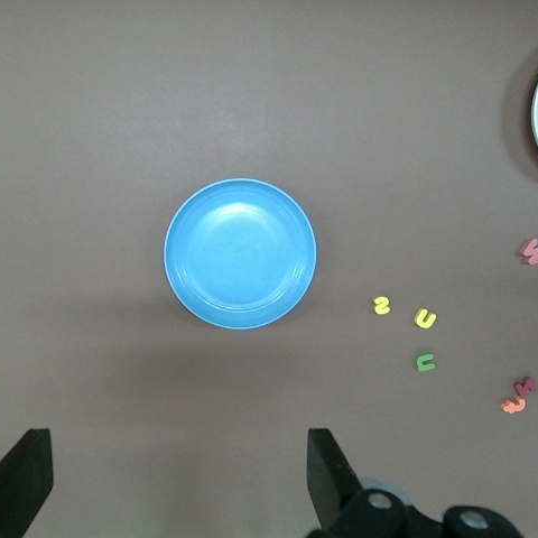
the blue plate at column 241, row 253 lateral offset from jaws (m):
right 0.054
Cam-frame end effector up/down to face the blue plate:
up
